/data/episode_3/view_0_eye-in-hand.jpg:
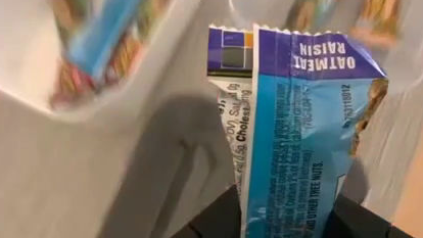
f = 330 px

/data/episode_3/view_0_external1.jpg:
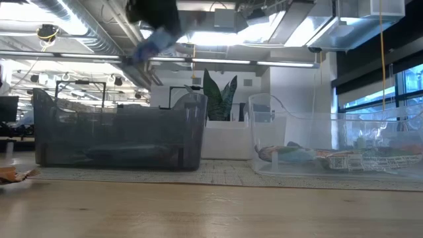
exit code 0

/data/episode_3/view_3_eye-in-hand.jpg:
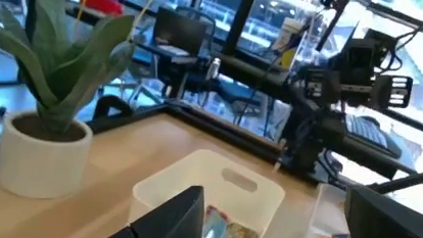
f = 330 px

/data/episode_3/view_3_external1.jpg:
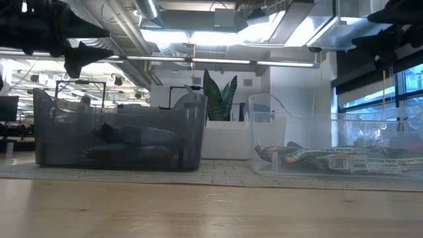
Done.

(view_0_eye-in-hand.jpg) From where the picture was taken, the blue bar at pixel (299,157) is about 2.8 inches away.
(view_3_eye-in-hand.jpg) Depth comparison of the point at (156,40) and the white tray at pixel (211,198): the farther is the point at (156,40).
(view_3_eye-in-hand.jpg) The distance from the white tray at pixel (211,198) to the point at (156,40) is 83.1 inches.
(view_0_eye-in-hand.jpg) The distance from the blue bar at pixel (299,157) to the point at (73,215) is 10.4 inches.
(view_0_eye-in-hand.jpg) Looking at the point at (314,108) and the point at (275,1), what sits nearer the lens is the point at (314,108).
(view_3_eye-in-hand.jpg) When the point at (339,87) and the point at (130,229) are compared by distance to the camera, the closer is the point at (130,229).
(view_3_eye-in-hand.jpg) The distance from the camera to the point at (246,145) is 31.4 inches.
